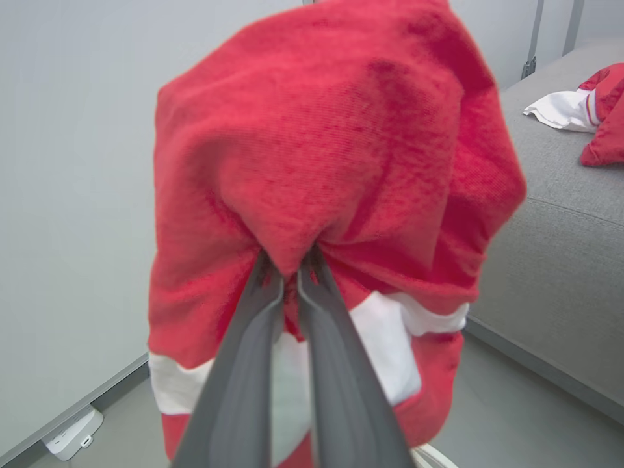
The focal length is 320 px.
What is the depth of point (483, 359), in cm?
55.1
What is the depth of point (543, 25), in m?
1.13
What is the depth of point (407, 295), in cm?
10.3
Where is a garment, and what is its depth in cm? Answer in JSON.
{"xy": [334, 147], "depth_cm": 7.8}
